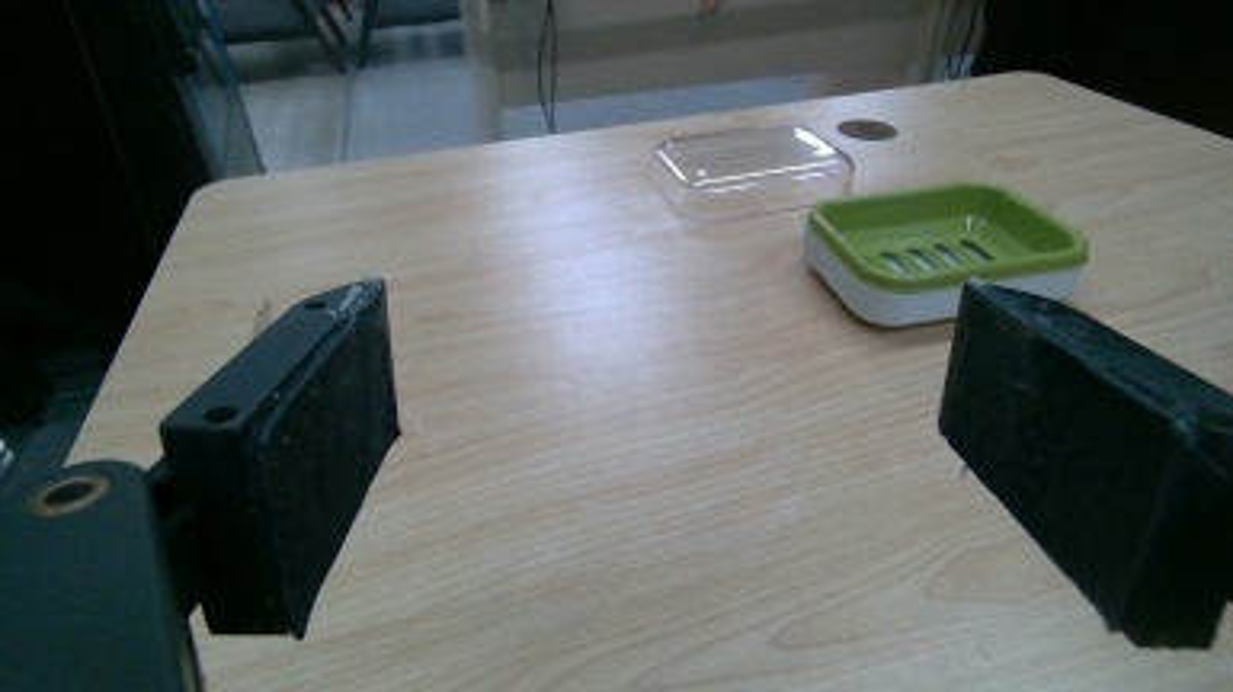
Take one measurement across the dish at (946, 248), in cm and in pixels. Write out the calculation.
Real size: about 13.5 cm
Edges: (813, 270), (1080, 236)
Size in the image = sqrt((1080 - 813)^2 + (270 - 236)^2) = 269 px
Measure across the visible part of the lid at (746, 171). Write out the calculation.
Real size: about 13.9 cm
Edges: (653, 183), (850, 159)
Size in the image = sqrt((850 - 653)^2 + (183 - 159)^2) = 198 px
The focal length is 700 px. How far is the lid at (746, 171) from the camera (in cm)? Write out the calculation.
Depth = focal length * real size / size in the image = 700 * 13.9 / 198 = 49.1 cm
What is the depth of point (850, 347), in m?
0.353
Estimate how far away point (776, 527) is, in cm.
26.5
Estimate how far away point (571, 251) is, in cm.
44.5
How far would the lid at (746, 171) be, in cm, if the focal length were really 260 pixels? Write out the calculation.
Depth = focal length * real size / size in the image = 260 * 13.9 / 198 = 18.3 cm
